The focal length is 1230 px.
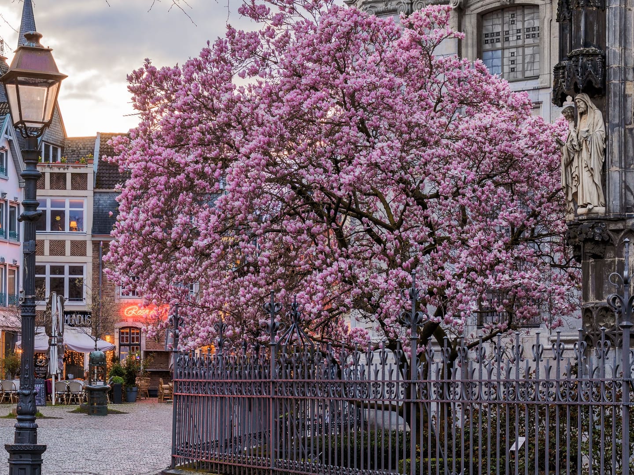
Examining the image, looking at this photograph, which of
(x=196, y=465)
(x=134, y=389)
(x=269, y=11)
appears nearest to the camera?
(x=196, y=465)

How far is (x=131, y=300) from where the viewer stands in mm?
62201

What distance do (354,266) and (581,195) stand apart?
4.02m

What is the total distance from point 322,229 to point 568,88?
177 inches

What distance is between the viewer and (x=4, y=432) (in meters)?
27.1

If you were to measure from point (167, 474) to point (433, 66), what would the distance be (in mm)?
7612

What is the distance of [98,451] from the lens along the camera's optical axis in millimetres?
22321

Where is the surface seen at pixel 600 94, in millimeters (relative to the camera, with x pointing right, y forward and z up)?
(3436, 14865, 1738)

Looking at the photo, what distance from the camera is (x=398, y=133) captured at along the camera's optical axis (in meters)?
18.0

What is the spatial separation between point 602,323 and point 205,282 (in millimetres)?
6834

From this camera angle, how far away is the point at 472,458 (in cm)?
1099

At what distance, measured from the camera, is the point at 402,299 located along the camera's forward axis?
1694cm

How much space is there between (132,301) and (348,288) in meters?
45.4

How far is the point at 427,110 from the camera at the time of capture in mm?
18303

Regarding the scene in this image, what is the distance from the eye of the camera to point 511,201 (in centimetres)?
1822

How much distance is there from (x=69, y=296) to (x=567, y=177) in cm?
5009

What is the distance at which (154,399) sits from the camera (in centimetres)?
5040

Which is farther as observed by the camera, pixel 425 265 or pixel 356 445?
pixel 425 265

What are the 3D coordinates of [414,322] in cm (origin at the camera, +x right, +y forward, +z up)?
(92, 1161, -80)

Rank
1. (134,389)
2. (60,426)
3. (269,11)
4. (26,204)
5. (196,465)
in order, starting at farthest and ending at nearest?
(134,389), (60,426), (269,11), (196,465), (26,204)

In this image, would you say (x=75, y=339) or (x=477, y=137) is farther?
(x=75, y=339)

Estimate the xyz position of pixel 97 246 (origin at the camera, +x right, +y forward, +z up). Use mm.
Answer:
(-11191, 62952, -483)

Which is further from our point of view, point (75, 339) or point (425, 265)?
point (75, 339)
